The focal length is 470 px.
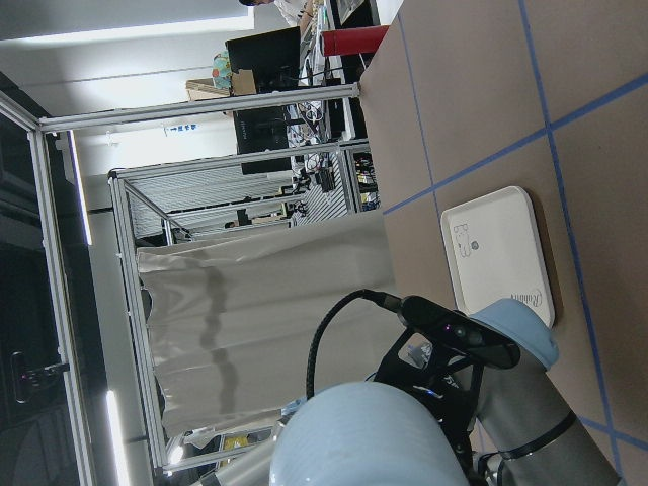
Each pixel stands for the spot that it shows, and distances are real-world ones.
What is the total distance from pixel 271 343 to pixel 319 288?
0.30 metres

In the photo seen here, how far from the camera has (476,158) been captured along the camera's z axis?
81.1cm

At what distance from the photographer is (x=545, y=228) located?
655 mm

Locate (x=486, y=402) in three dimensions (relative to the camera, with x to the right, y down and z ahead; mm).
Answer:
(153, 153, 444)

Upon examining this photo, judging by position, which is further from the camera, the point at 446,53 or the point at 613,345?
the point at 446,53

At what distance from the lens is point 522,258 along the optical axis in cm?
71.6

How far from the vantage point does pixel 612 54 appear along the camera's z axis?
0.49 meters

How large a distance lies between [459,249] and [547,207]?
29.2 centimetres

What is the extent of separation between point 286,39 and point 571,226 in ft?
5.84

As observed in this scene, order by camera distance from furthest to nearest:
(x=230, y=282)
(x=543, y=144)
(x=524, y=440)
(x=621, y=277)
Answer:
(x=230, y=282) → (x=543, y=144) → (x=621, y=277) → (x=524, y=440)

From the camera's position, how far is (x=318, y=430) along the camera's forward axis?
0.26 m

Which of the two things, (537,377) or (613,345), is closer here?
(537,377)

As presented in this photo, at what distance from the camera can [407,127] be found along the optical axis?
1097 mm

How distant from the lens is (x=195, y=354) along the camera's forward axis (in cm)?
188.3

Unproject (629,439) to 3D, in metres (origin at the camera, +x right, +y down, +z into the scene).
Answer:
(0.369, 0.241, 0.564)

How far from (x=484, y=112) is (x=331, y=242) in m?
1.23

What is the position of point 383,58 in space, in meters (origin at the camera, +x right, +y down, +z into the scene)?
(0.146, -0.462, 1.180)

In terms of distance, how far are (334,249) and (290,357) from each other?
0.48 meters

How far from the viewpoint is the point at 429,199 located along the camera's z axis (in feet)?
3.42

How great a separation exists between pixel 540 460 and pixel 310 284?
1.54 m

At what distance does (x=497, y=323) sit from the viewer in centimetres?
46.6

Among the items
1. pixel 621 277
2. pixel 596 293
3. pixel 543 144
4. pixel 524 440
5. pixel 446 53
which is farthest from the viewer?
pixel 446 53

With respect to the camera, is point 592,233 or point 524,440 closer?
point 524,440
